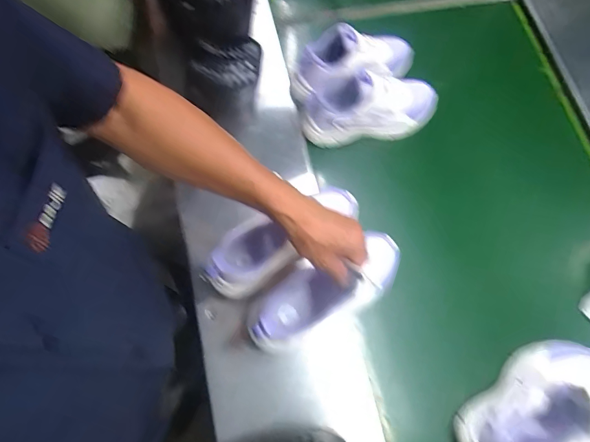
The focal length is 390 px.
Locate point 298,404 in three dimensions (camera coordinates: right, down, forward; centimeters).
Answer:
(0.5, 27.7, 58.6)

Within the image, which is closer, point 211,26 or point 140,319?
point 140,319

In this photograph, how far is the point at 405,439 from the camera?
0.85 m

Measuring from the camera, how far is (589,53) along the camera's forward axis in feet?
2.66

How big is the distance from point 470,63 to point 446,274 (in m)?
0.47

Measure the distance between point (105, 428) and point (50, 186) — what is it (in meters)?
0.20

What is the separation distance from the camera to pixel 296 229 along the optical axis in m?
0.43

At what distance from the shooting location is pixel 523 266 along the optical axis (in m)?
0.73

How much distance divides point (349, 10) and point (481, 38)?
1.002 feet

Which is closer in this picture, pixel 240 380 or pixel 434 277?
pixel 240 380

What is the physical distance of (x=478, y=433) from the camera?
561mm

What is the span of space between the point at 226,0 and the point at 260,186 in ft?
1.39

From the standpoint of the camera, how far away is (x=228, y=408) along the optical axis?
1.943 feet

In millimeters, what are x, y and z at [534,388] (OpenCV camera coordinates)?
(343, 240, 557)

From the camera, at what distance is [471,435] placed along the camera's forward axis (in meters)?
0.57

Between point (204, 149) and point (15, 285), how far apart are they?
0.21 metres

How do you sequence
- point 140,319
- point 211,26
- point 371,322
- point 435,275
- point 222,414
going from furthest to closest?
point 371,322
point 435,275
point 211,26
point 222,414
point 140,319

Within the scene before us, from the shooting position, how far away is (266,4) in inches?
31.91

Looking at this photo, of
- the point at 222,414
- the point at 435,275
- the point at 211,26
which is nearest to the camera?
the point at 222,414

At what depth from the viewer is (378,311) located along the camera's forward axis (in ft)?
3.02

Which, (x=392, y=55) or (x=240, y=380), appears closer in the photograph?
(x=240, y=380)

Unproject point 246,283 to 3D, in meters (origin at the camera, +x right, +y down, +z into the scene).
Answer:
(-0.071, 0.093, 0.576)

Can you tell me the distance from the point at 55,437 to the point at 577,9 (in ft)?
3.79
